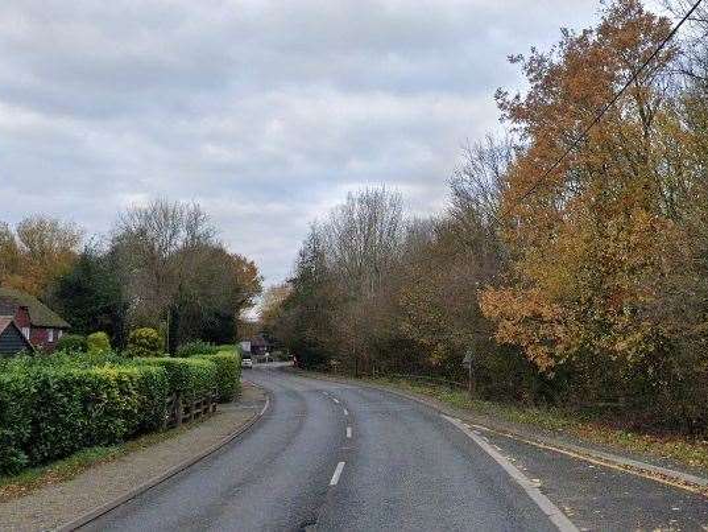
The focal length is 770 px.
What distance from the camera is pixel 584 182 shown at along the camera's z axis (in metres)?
22.9

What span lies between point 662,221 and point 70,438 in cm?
1472

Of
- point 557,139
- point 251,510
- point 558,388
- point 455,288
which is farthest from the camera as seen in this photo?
point 455,288

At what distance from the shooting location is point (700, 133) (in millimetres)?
16851

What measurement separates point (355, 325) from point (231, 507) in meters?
51.8

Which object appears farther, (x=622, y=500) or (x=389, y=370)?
(x=389, y=370)

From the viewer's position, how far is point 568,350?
868 inches

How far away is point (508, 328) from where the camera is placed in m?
23.7

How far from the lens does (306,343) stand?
252 feet

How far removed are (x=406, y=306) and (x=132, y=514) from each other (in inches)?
1559

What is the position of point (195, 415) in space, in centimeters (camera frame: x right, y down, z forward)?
(-570, 537, 2758)

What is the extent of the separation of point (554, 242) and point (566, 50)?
229 inches

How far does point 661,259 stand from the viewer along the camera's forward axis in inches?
724

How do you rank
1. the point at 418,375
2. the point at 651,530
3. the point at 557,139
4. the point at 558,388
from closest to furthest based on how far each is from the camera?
the point at 651,530, the point at 557,139, the point at 558,388, the point at 418,375

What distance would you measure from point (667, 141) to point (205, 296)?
2081 inches

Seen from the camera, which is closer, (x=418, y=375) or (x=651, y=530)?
(x=651, y=530)

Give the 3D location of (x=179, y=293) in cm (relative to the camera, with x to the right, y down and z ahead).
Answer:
(-1474, 235, 6478)

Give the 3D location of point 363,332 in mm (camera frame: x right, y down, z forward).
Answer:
(727, 5259, 61422)

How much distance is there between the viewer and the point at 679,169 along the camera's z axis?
19.0 meters

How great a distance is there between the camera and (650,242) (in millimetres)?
19365

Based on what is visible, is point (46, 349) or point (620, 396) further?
point (46, 349)

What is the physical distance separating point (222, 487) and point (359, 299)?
53.1 meters

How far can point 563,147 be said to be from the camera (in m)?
22.8
